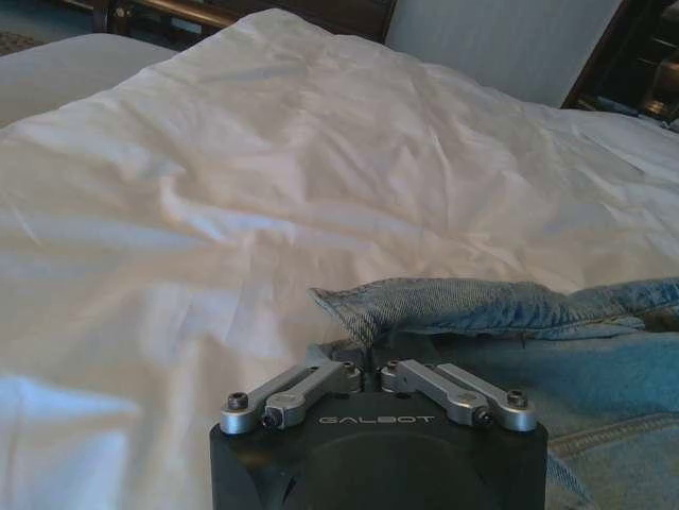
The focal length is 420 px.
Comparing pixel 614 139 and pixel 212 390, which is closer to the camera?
pixel 212 390

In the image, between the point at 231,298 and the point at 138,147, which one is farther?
the point at 138,147

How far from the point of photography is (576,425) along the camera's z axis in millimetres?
285

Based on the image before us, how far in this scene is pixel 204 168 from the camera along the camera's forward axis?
416mm

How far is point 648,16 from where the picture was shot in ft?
9.261

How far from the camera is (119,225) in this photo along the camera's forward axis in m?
0.301

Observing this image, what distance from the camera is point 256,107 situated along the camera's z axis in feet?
1.816

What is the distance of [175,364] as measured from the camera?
23.2cm

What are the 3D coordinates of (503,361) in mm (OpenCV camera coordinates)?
(110, 69, 284)

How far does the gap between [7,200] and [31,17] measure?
3.212 m

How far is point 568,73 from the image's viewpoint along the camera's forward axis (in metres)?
3.210

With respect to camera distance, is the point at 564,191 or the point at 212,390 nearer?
the point at 212,390

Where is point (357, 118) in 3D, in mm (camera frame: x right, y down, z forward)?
(24, -223, 660)

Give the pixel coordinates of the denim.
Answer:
[477, 308]

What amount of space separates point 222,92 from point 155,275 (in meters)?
0.372

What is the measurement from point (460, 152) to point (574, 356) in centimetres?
44.4

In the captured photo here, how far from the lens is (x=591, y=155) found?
3.251ft

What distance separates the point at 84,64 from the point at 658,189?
1283 mm
